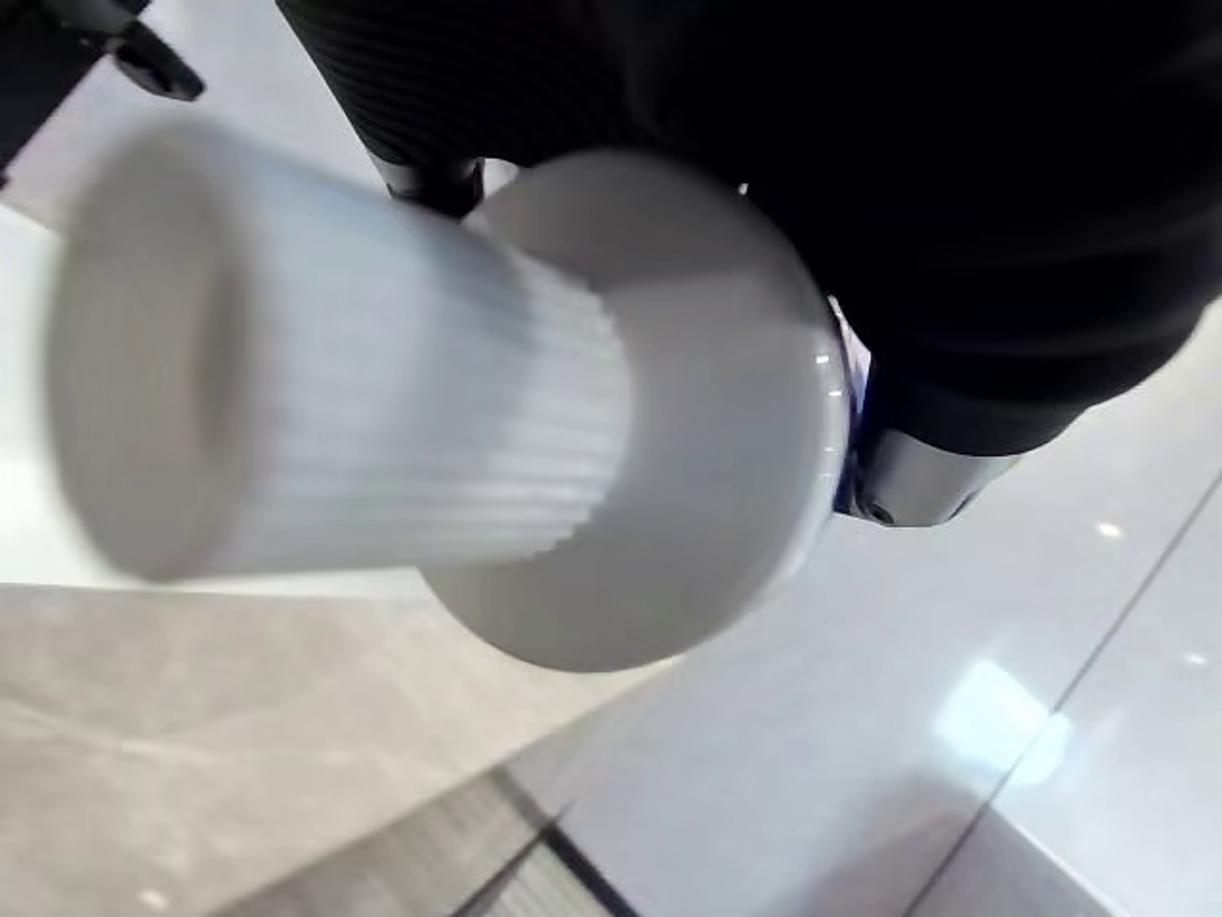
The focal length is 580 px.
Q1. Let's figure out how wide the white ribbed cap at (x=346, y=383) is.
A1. About 1.4 inches.

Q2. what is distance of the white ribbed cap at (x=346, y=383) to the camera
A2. About 1.9 inches.

